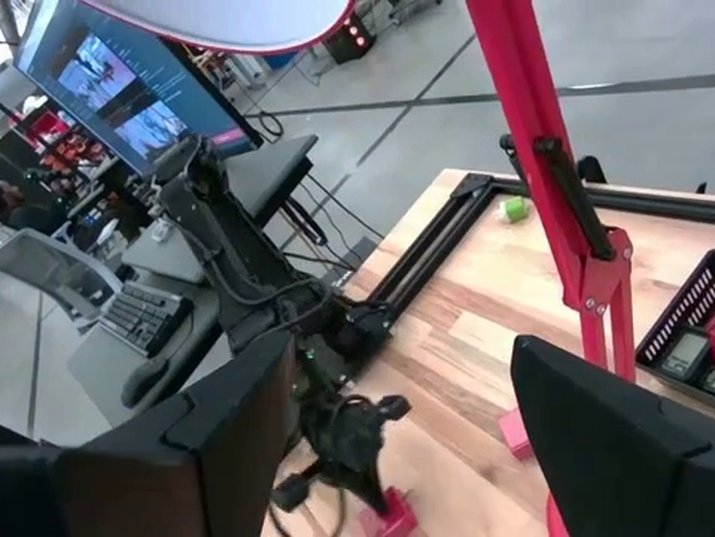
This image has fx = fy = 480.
the surface at <242, 485> vs the surface at <148, 137> farther: The surface at <148, 137>
the surface at <466, 463> vs the surface at <276, 108> farther: The surface at <276, 108>
the surface at <575, 148> vs the surface at <553, 452> farther: The surface at <575, 148>
range the surface at <242, 485> to the surface at <332, 394>: 473 mm
the surface at <332, 394> depth value: 533 mm
